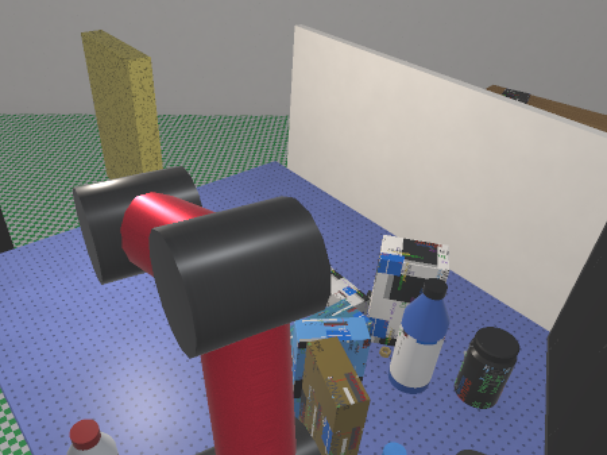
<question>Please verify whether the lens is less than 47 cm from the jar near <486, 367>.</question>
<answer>No</answer>
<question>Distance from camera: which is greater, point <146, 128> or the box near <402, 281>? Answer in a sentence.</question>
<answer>The farther one is point <146, 128>.</answer>
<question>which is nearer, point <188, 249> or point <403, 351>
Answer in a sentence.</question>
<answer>That would be point <188, 249>.</answer>
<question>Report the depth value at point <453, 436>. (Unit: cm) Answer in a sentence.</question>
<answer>It's about 71.5 cm away.</answer>
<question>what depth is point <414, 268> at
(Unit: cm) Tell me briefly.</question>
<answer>Depth: 75.5 cm.</answer>
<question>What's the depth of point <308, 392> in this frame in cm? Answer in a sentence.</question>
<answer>I'd say 62.7 cm.</answer>
